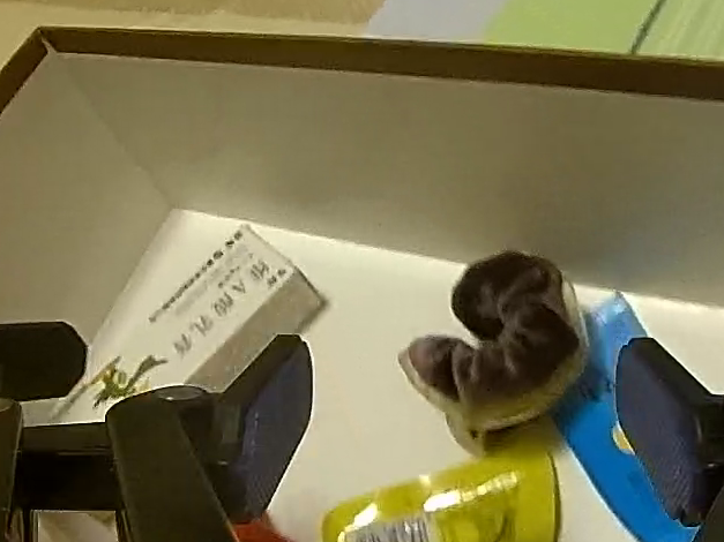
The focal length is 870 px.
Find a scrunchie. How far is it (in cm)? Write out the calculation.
Position in the image: (507, 349)
Endpoints: (429, 402), (572, 289)
Size in pixels = sqrt((572 - 429)^2 + (402 - 289)^2) = 182 px
True size: about 5.6 cm
Distance = focal length * true size / size in pixels = 870 * 5.6 / 182 = 26.8 cm
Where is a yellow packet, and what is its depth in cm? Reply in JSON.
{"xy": [449, 517], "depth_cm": 24.9}
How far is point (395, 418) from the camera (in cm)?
28.4
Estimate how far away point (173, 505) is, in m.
0.070
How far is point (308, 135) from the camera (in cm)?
28.3
